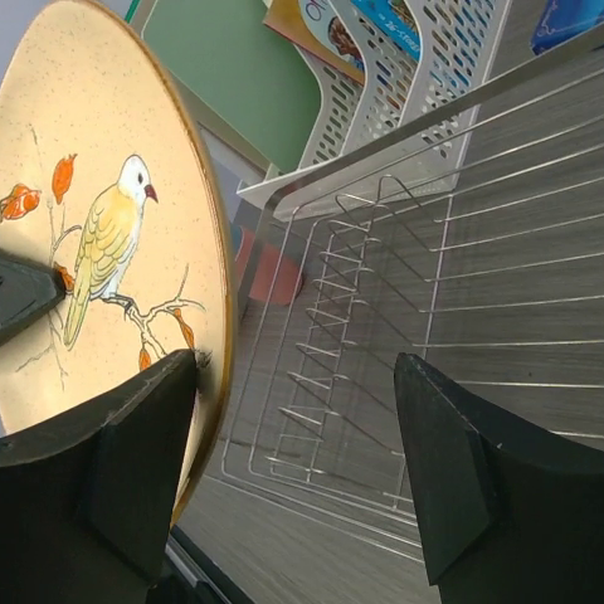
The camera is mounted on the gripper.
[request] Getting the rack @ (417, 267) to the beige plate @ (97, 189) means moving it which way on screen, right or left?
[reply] left
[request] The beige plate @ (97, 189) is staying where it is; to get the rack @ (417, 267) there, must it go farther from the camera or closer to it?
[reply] closer
